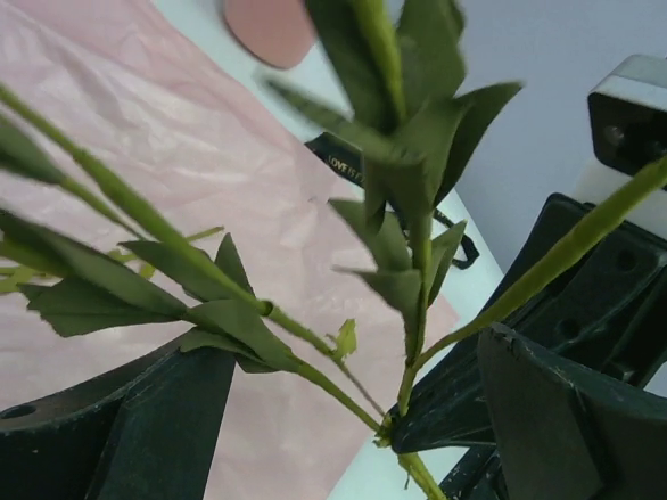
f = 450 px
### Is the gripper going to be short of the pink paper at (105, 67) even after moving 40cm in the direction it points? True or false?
False.

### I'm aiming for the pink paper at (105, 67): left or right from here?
My answer: left.

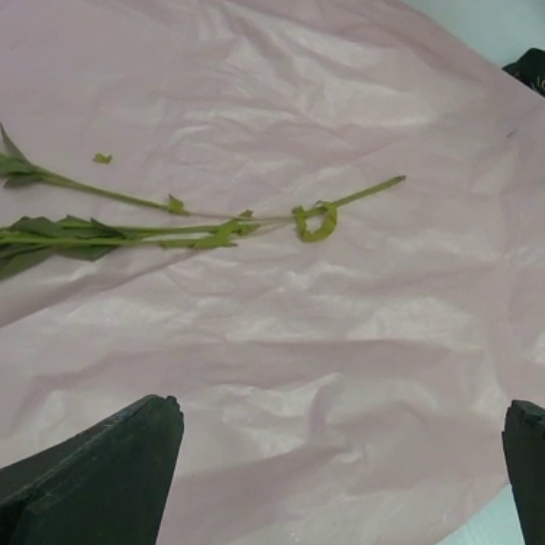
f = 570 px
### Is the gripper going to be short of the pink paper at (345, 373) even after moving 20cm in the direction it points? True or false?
False.

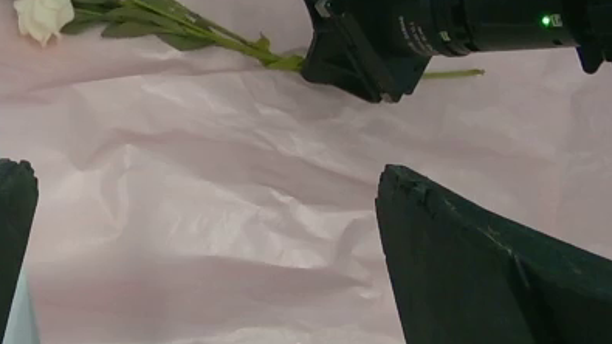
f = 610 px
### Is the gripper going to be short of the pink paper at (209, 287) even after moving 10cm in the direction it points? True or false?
False.

